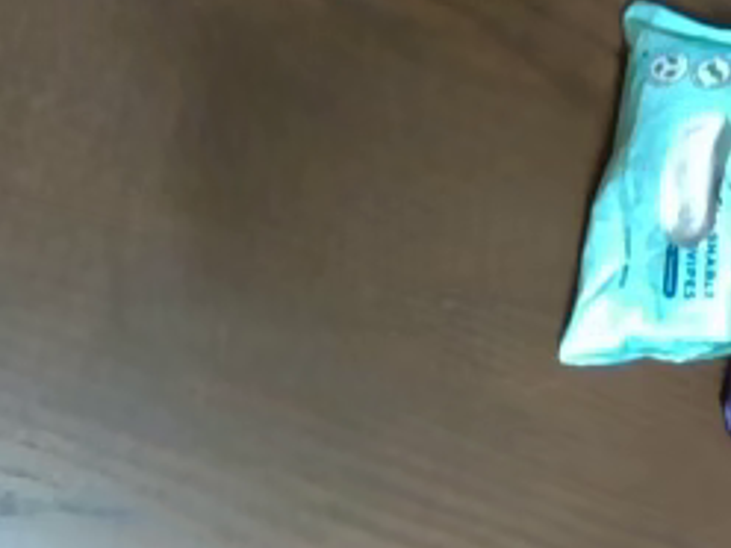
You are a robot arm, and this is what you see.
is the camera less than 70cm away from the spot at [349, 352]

yes

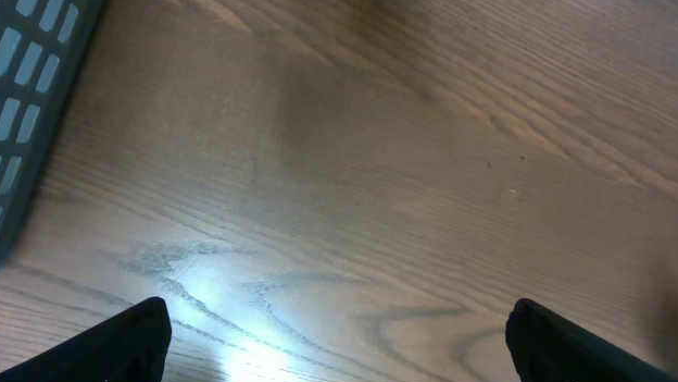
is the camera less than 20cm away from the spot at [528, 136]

no

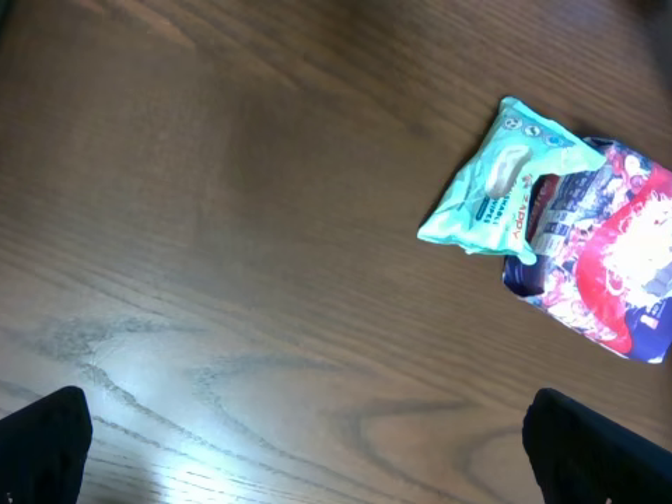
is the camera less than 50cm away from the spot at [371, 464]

yes

